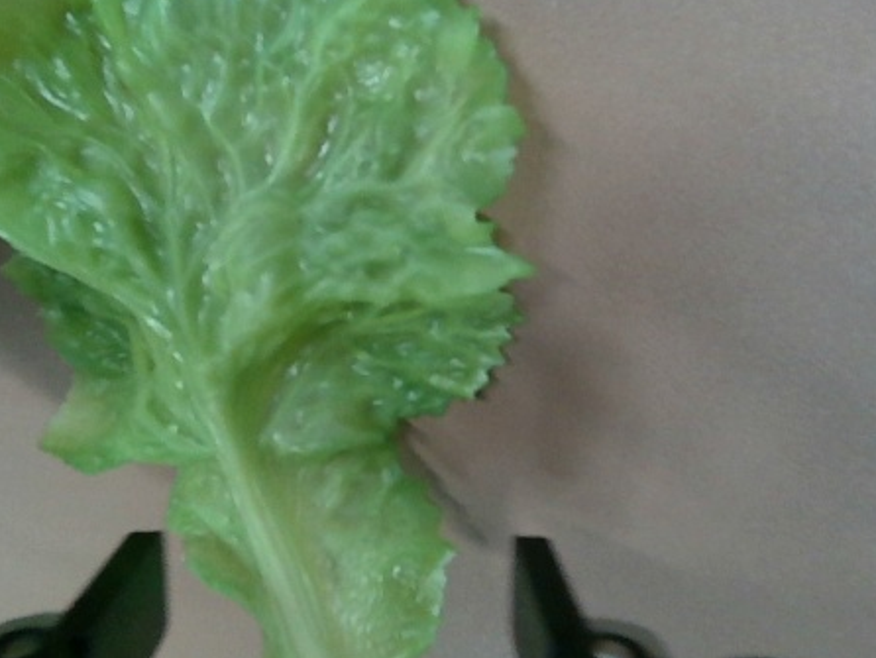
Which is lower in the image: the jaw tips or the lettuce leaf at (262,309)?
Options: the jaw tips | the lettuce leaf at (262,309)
the jaw tips
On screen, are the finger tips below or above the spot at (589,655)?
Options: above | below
above
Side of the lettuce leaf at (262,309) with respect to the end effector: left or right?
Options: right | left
left
